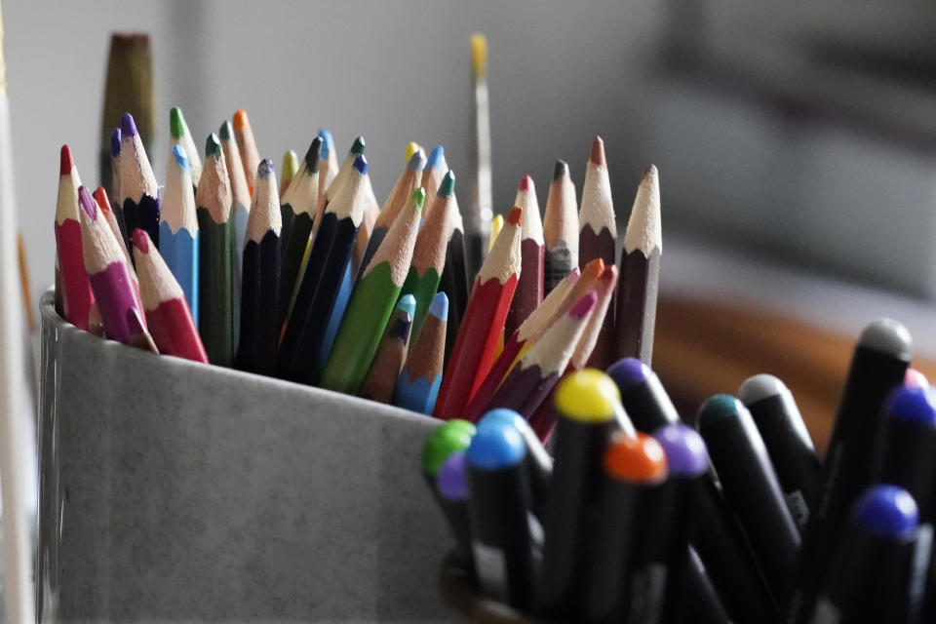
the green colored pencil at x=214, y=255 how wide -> 0.007 metres or so.
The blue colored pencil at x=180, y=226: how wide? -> Roughly 0.008 metres.
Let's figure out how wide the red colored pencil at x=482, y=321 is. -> Approximately 0.008 metres.
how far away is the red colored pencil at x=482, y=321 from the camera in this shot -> Somewhere near 0.320 metres.
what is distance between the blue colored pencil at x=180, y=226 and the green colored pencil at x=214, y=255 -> Best guess: 0.010 metres.
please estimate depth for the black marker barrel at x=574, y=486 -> Estimated at 0.256 metres.
